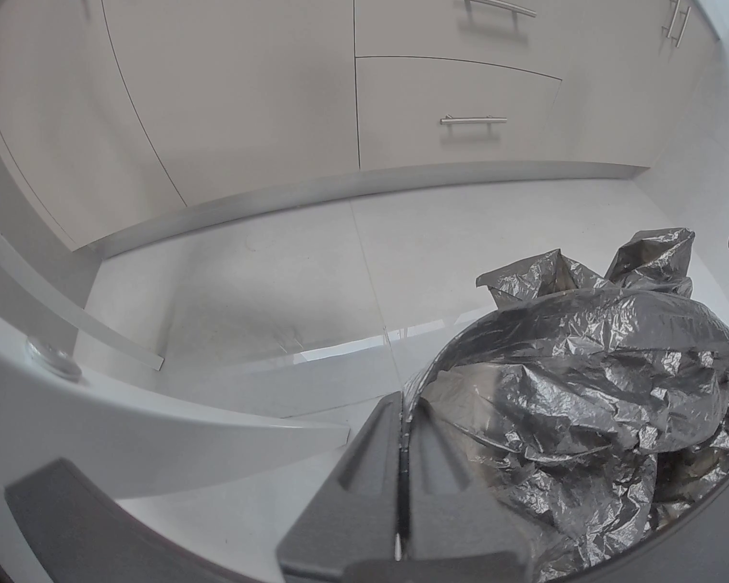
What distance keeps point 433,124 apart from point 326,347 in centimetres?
46.6

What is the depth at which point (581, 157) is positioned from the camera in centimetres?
50.6

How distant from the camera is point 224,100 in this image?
0.311 m

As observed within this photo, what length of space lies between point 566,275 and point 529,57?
0.493 m

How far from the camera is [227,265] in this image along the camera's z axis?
52.5cm

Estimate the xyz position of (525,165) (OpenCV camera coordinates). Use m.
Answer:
(0.466, -0.369, 0.578)

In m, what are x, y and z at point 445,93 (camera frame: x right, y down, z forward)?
(0.140, -0.365, 0.359)

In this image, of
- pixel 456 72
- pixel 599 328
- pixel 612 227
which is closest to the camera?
pixel 599 328

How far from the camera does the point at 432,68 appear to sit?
1.039 feet

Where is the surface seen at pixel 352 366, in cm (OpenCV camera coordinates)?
(-2.1, 12.2, 40.0)

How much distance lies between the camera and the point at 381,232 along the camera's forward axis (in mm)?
546

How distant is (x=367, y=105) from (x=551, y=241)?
20.87 inches

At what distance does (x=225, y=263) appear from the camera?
52.8 centimetres

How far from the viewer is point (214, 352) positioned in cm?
42.5

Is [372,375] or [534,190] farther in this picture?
[534,190]

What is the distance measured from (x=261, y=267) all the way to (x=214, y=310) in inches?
5.11

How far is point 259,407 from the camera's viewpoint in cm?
37.4

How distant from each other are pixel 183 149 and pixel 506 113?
25.44 inches

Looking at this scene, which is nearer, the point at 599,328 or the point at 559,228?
the point at 599,328

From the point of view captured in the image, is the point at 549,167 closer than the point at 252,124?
No

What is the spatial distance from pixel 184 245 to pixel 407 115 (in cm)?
60.7

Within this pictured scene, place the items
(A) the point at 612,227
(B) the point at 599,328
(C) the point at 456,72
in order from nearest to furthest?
(B) the point at 599,328 < (C) the point at 456,72 < (A) the point at 612,227

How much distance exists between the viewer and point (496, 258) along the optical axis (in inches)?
19.34
